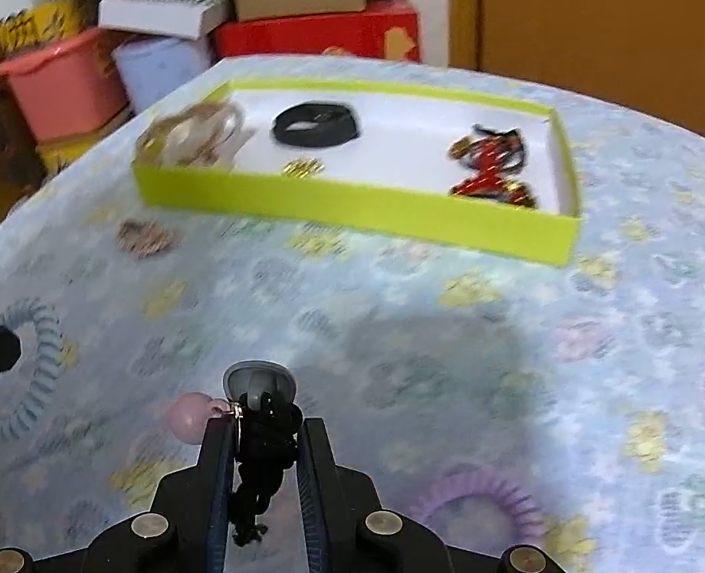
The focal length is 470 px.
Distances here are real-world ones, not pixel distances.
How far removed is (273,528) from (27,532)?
0.105 m

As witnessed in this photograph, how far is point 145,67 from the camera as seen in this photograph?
29.38 inches

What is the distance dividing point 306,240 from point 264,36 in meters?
0.716

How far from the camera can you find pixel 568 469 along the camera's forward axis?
0.543 ft

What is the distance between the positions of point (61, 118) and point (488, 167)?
34.48 inches

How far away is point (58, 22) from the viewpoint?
0.672 metres

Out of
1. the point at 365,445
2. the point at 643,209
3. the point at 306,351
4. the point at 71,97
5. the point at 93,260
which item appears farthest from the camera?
the point at 71,97

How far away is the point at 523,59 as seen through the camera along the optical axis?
944 millimetres

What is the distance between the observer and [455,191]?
272 millimetres

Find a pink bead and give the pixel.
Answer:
(194, 418)

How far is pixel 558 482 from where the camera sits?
0.162 metres

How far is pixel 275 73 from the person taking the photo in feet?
1.571

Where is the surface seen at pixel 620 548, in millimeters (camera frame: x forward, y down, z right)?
(140, 95, 109)

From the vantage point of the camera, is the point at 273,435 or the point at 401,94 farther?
the point at 401,94

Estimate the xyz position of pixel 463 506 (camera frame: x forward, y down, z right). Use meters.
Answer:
(0.158, 0.079, 0.044)

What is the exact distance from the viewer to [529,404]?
0.616ft

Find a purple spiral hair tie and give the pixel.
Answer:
[483, 507]

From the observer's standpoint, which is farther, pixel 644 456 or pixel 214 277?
pixel 214 277

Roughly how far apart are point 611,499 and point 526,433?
4.8 centimetres
